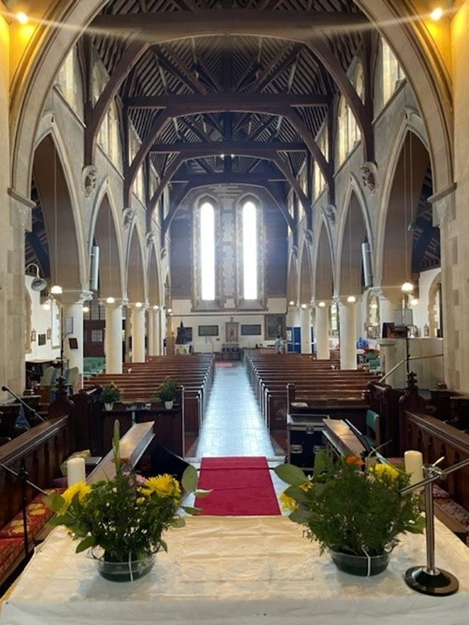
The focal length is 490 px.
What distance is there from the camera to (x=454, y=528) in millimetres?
2625

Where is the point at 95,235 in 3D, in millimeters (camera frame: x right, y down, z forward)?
(-3927, -2184, 13742)

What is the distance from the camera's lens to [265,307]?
1161 inches

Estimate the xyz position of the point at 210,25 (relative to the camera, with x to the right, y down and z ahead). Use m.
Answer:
(-0.49, -5.98, 10.12)

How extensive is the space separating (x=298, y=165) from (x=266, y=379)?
13004mm

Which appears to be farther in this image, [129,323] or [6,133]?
[129,323]

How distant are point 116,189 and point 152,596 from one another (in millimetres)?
13378

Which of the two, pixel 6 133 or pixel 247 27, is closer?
pixel 6 133

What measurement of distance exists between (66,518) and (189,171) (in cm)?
2529

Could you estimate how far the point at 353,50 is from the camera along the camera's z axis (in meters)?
12.2

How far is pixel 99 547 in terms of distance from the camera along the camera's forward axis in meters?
1.88

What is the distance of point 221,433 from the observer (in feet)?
31.6

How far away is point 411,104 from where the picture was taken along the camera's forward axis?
8.69 m

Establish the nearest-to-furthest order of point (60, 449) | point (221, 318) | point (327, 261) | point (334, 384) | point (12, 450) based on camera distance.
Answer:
point (12, 450) < point (60, 449) < point (334, 384) < point (327, 261) < point (221, 318)

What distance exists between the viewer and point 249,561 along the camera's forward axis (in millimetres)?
1832

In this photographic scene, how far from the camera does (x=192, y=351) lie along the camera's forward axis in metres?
28.9

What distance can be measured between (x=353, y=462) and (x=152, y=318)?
19.5 metres

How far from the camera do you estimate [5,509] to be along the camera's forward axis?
3.72m

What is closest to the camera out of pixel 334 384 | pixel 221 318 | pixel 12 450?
pixel 12 450

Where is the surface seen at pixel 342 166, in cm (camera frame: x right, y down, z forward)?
(312, -423, 1405)

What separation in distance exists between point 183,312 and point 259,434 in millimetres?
20382

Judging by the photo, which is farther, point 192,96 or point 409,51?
point 192,96

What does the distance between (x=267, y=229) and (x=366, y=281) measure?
18567 mm
